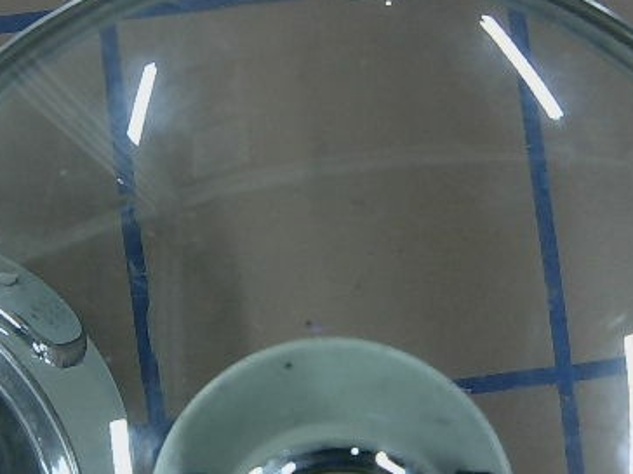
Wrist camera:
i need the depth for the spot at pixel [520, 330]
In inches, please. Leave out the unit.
18.5
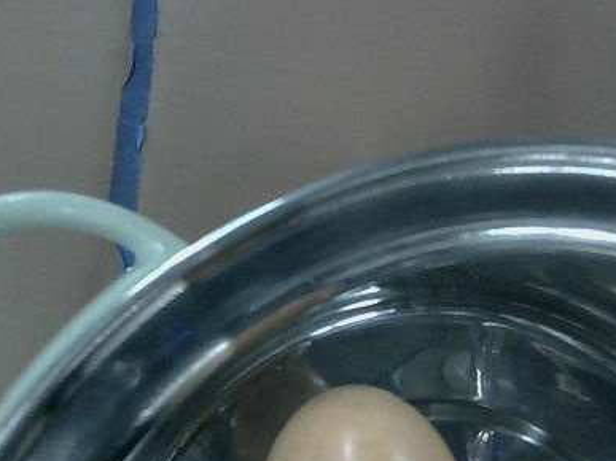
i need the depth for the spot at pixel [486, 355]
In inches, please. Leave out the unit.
7.7
